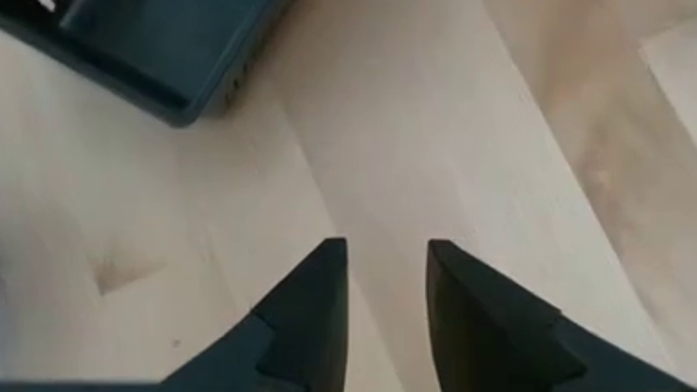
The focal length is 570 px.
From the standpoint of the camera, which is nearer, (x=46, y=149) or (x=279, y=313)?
(x=279, y=313)

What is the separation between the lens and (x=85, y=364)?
0.219 metres

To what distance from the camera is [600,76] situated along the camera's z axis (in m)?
0.233

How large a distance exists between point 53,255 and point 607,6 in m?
0.250

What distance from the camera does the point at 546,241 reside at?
22.1 centimetres

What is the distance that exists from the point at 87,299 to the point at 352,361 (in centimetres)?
10.6

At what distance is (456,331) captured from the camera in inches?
3.45

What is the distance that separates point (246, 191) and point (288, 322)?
0.161m

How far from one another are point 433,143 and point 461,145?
0.011 meters

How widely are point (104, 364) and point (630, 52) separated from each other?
0.244 m

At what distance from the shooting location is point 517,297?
0.270 ft

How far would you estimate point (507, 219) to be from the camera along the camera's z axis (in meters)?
0.223

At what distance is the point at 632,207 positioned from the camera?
0.729 feet

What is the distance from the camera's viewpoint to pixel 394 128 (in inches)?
9.14

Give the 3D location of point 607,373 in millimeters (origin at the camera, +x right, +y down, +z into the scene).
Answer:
(28, 19, 62)

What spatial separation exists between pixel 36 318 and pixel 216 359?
195 mm

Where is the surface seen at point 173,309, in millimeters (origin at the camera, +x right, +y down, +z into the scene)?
(-68, 44, 221)

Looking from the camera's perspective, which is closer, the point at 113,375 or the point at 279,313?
the point at 279,313

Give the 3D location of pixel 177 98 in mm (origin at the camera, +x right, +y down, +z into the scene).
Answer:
(-71, -41, 236)

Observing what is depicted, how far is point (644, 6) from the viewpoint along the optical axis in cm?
23.8
